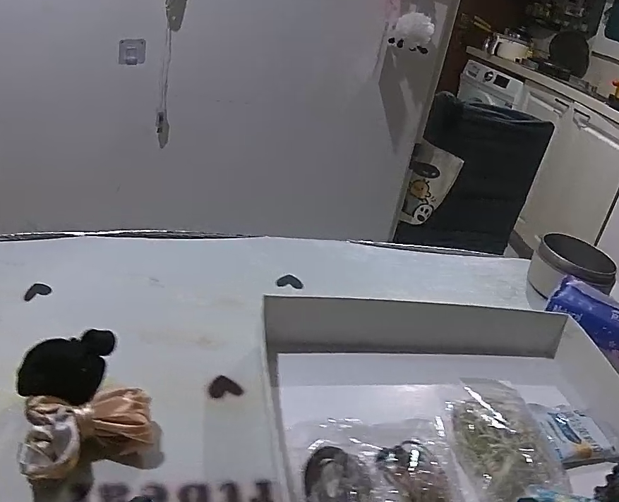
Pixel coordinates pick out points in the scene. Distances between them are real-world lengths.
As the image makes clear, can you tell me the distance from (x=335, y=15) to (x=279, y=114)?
0.865 feet

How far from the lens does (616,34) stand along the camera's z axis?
2.436 m

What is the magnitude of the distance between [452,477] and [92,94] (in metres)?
1.074

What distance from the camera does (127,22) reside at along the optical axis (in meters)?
1.018

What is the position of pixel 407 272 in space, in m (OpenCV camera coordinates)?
(0.116, 0.024, 0.622)

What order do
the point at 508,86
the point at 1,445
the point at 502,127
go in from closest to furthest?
the point at 1,445 → the point at 502,127 → the point at 508,86

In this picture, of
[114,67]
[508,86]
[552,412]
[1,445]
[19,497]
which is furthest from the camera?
[508,86]

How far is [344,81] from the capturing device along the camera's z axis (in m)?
1.178

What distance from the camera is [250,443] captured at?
36.1 cm

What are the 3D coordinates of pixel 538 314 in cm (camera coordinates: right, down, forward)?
(23.2, 5.7, 49.7)

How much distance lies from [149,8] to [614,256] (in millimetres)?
1845

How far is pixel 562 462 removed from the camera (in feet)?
1.179

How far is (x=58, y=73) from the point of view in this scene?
1.036 meters

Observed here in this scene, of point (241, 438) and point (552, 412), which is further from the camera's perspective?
point (552, 412)

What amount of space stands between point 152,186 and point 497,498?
1.068 meters

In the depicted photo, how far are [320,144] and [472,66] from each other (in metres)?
2.213

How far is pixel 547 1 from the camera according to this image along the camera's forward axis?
2946mm

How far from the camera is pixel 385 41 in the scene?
3.736 feet

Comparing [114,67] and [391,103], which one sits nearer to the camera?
[114,67]

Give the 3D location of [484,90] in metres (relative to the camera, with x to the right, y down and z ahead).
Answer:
(0.994, -0.989, 2.899)

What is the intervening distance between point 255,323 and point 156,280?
0.398 ft

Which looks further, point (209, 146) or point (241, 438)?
point (209, 146)

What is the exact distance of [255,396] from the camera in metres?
0.404
